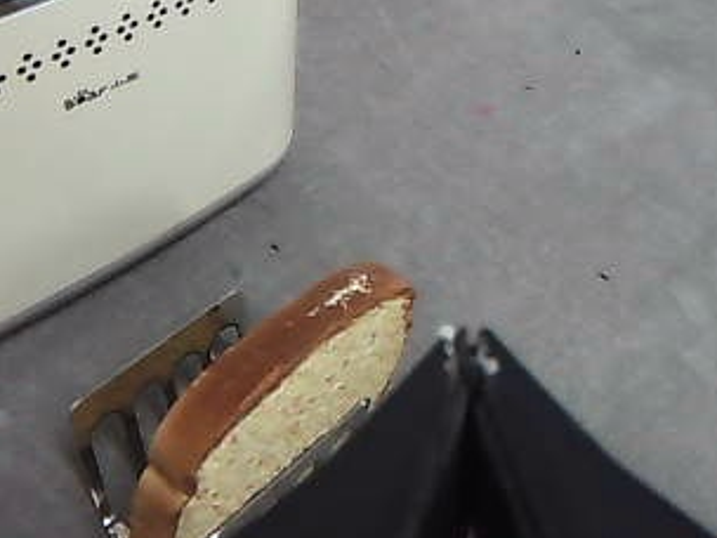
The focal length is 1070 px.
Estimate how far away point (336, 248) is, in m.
0.533
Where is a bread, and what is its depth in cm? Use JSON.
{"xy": [321, 359], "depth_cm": 33.2}
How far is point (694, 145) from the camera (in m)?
0.628
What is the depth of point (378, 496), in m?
0.090
